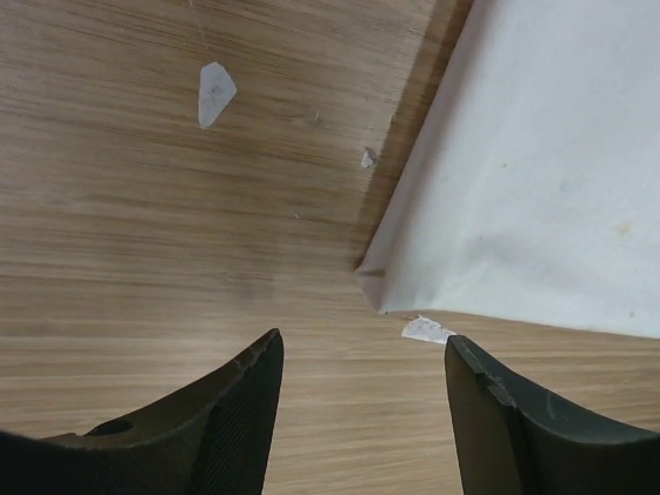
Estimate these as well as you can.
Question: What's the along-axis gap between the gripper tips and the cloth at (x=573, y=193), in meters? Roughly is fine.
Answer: Roughly 0.05 m

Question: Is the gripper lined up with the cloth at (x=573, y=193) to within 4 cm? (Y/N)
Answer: N

